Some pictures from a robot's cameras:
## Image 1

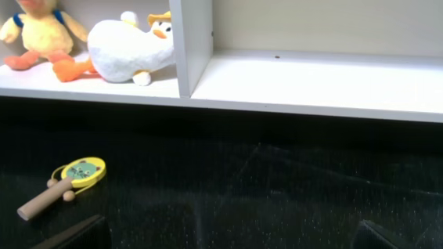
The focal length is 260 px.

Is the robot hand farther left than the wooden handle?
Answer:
no
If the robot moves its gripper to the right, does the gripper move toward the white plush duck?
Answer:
no
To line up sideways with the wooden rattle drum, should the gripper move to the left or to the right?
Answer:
left
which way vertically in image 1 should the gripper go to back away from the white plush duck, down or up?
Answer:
down
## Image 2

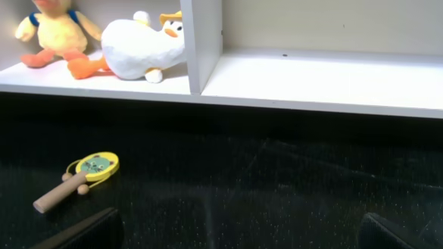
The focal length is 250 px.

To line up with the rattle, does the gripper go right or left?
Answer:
left
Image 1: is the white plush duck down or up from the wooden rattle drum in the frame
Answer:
up
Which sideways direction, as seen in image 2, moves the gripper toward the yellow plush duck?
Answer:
left
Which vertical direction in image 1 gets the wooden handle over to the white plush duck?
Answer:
up
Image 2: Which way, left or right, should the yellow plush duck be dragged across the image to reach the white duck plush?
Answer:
right
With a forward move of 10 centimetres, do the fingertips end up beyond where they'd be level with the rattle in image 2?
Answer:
no
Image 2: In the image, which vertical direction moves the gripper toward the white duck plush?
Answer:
up
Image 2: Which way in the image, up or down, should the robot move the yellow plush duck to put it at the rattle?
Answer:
down
